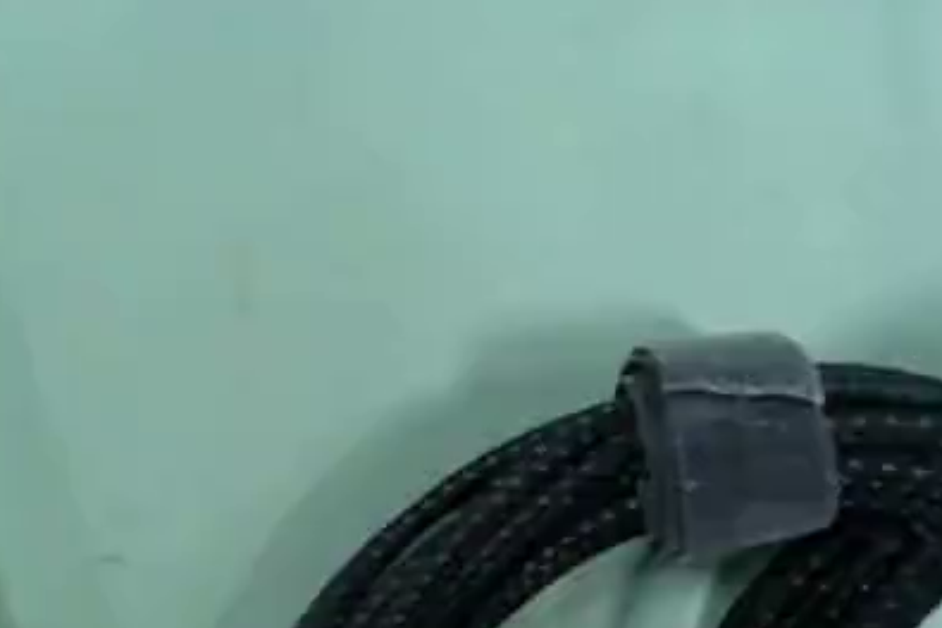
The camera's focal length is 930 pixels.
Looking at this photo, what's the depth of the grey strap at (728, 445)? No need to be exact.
12 centimetres.
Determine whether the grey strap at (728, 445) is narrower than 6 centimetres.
Yes.
